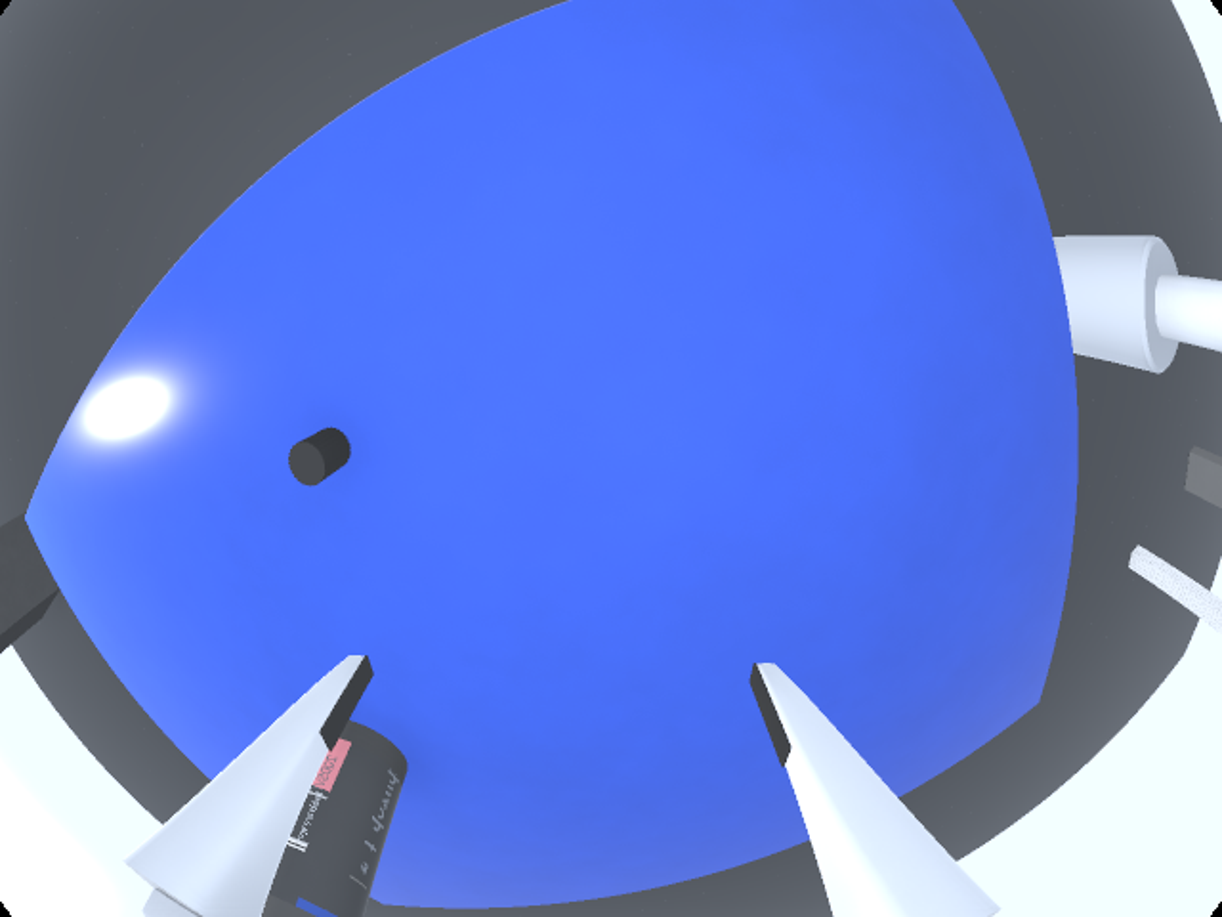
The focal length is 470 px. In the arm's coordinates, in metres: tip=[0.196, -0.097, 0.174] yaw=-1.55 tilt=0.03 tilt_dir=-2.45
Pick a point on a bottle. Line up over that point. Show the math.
Bottle: at (340, 830)
Spot straight below the gripper: (568, 515)
Gap right in the picture ≈ -0.115 m
Gap up in the picture ≈ -0.140 m
Picture right, in the arm's axes = (cos(yaw), sin(yaw)) = (cos(-1.55), sin(-1.55)) = (0.021, -1.000)
Picture up, in the arm's axes = (-sin(yaw), cos(yaw)) = (1.000, 0.021)
Move = gap right × picture right + gap up × picture up = -0.115 × (0.021, -1.000) + (-0.140) × (1.000, 0.021) = (-0.142, 0.112) m
Goal = tip + move = (0.196, -0.097) + (-0.142, 0.112) = (0.054, 0.015) m
Distance to move = √((-0.142)² + 0.112²) = 0.181 m
Lined up already (within 0.02 m)? 0.181 ≥ 0.02, so no
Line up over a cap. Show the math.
Cap: at (319, 455)
Spot straight below the gripper: (568, 515)
Gap right in the picture ≈ -0.086 m
Gap up in the picture ≈ 0.031 m
Picture right, in the arm's axes = (cos(yaw), sin(yaw)) = (cos(-1.55), sin(-1.55)) = (0.021, -1.000)
Picture up, in the arm's axes = (-sin(yaw), cos(yaw)) = (1.000, 0.021)
Move = gap right × picture right + gap up × picture up = -0.086 × (0.021, -1.000) + 0.031 × (1.000, 0.021) = (0.029, 0.087) m
Goal = tip + move = (0.196, -0.097) + (0.029, 0.087) = (0.225, -0.010) m
Distance to move = √(0.029² + 0.087²) = 0.092 m
Lined up already (within 0.02 m)? 0.092 ≥ 0.02, so no
